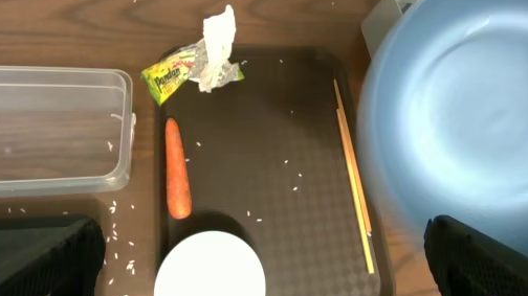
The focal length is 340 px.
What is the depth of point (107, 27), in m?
0.52
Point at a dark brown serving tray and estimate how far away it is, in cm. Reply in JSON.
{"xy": [261, 123], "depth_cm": 50.6}
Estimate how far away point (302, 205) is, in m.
0.47
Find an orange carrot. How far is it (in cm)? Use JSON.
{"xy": [180, 204], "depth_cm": 41.3}
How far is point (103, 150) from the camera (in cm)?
44.7
